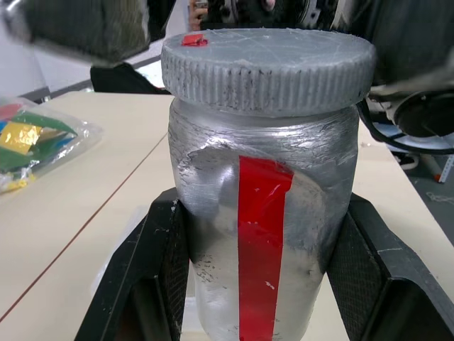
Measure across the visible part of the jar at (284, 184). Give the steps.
Physical size ~ 4.5 cm
Edges: (176, 184), (352, 184)
Size in the image = 352 - 176 = 176 px
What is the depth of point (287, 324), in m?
0.089
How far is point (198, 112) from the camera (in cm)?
6.2
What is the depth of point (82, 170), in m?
0.388
